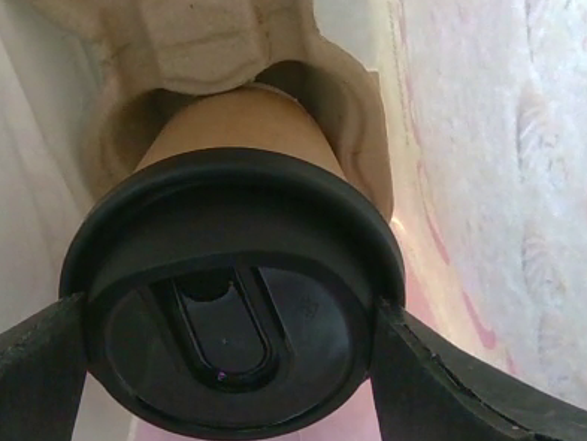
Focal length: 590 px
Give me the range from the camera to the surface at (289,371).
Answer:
145 millimeters.
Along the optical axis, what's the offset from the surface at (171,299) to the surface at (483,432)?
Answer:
-58 millimeters.
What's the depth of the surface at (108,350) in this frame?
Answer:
138 millimeters.
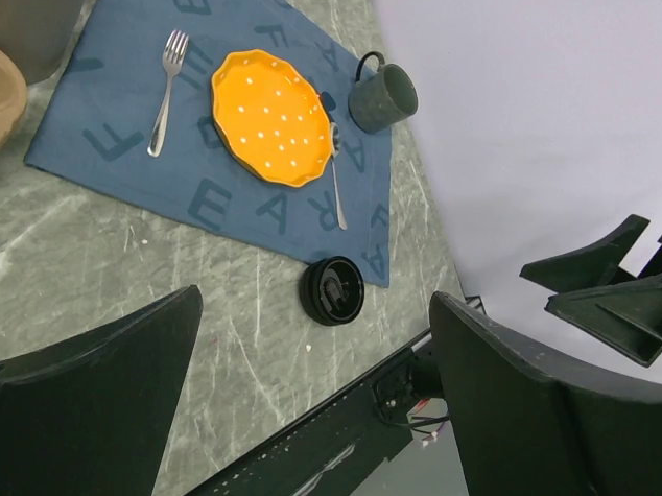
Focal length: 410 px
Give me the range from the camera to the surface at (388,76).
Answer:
682 millimeters.
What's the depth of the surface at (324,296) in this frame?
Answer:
538 millimeters.
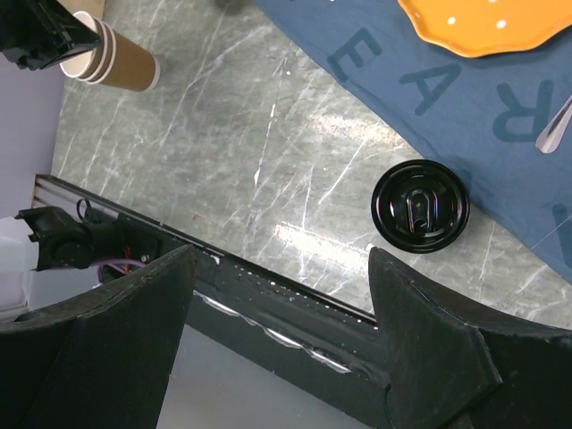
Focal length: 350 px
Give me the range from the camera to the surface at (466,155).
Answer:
352 millimeters.
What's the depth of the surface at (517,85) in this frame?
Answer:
331 millimeters.
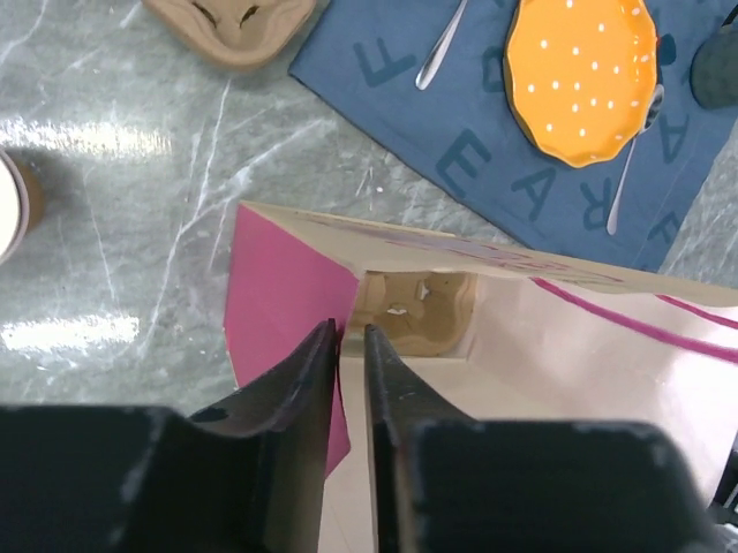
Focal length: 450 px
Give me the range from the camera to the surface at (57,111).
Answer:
312 millimeters.
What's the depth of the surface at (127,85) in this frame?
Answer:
325 millimeters.
